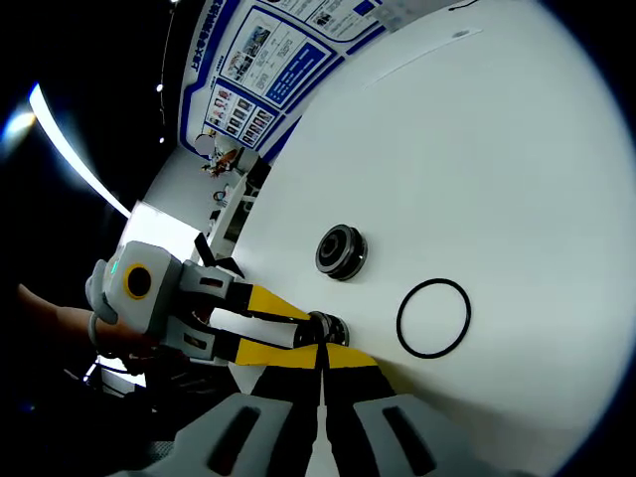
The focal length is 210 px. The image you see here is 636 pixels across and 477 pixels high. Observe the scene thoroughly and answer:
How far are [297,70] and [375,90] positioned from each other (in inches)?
84.56

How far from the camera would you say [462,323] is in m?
0.081

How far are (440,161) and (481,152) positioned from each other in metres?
0.035

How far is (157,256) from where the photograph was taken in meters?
0.126

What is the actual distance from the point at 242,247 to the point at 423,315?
1.553ft

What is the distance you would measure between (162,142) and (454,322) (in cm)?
474.6

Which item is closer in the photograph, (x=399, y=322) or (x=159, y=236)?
(x=399, y=322)

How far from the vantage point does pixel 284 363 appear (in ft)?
0.260

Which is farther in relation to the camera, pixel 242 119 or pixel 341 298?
pixel 242 119

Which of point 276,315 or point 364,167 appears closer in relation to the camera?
point 276,315

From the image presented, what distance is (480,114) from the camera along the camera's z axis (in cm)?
10.9

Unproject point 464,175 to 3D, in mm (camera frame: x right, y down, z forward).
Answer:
(95, -47, 111)

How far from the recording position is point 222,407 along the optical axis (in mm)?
47

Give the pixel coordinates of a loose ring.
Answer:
(434, 318)

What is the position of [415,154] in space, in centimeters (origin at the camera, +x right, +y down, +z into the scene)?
(8.1, -7.9, 15.7)

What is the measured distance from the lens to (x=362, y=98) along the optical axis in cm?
32.6

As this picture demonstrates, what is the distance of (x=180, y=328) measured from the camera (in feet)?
0.439

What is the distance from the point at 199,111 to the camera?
7.892 feet
